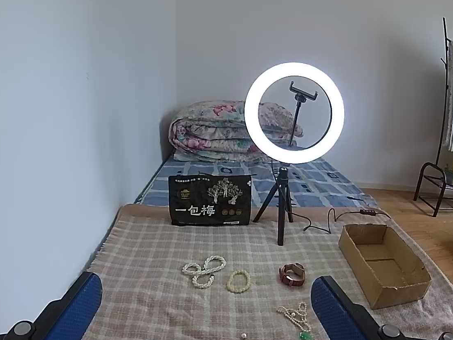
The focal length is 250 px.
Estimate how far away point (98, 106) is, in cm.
59.3
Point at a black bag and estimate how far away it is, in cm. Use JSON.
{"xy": [200, 199], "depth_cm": 71.4}
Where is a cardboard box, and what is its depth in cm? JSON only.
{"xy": [391, 275], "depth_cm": 48.5}
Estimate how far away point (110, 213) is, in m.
0.726
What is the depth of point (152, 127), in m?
1.155
